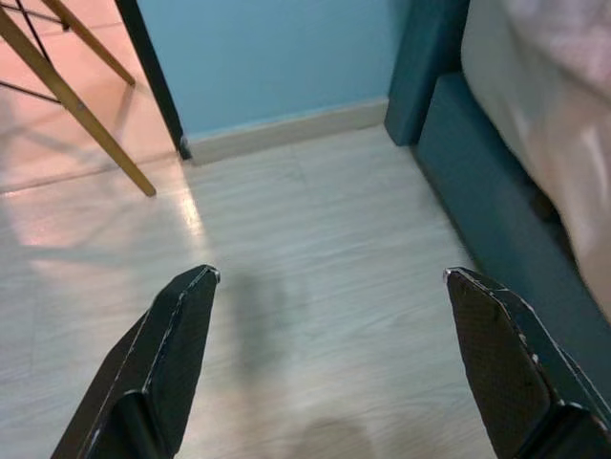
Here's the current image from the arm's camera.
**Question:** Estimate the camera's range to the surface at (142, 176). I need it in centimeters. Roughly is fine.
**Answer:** 76

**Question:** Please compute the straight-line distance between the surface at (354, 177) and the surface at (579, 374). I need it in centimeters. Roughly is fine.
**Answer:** 76

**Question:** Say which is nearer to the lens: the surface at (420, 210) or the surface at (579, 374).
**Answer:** surface at (579, 374)

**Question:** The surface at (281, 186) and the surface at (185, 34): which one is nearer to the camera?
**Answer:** surface at (185, 34)

